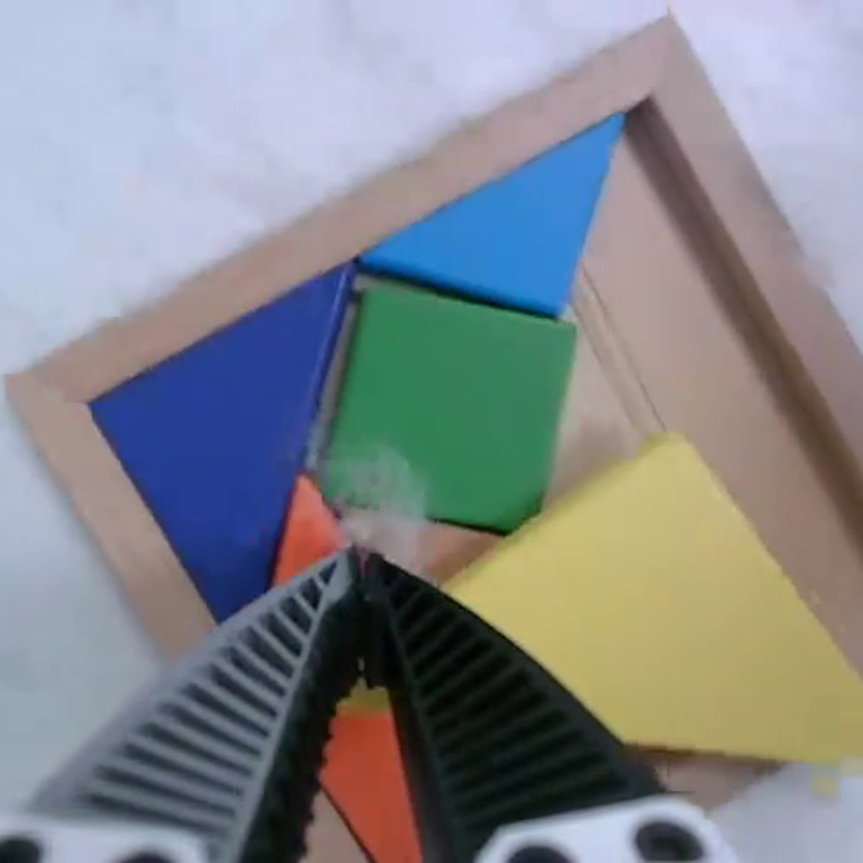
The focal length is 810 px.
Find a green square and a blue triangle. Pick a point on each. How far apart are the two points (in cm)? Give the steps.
Green square: pixel (453, 382), depth ≈ 12.9 cm
Blue triangle: pixel (506, 243), depth ≈ 13.0 cm
Offset across the image ≈ 2.4 cm
Depth offset = 13.0 − 12.9 = 0.1 cm
Total distance = √(offset across the image² + depth offset²) = √(2.4² + 0.1²) = 2.4 cm
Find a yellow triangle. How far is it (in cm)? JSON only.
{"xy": [642, 588], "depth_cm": 12.6}
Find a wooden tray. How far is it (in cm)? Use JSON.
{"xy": [714, 342], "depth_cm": 13.8}
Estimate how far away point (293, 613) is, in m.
0.112
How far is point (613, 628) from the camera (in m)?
0.126
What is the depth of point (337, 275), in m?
0.130
